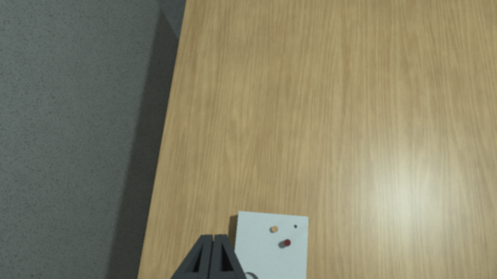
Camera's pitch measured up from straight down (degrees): 19°
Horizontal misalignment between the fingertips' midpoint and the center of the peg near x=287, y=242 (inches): 1.0 inches
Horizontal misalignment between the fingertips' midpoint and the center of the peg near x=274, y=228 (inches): 1.0 inches
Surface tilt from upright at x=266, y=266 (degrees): 90°
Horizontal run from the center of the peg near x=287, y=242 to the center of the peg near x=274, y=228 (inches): 0.9 inches
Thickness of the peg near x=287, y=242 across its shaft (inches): 0.3 inches
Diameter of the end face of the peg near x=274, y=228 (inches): 0.3 inches
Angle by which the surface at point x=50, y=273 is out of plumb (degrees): 0°
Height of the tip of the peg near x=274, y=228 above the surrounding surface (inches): 0.3 inches
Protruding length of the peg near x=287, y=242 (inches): 0.6 inches
